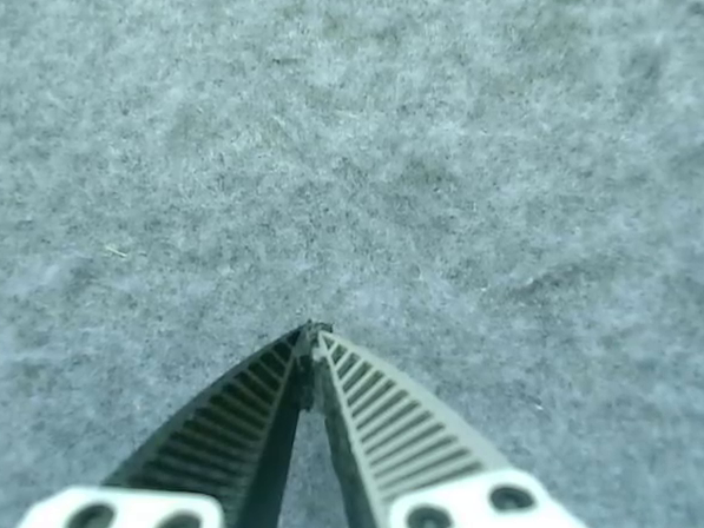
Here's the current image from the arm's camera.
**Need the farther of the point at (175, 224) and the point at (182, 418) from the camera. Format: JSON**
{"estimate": "point at (175, 224)"}

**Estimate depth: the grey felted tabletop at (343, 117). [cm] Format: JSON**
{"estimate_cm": 14.6}

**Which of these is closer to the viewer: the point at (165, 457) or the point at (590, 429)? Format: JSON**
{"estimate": "point at (165, 457)"}

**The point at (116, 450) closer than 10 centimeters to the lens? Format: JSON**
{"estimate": false}

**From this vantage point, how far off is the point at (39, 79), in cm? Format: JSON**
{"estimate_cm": 15.1}

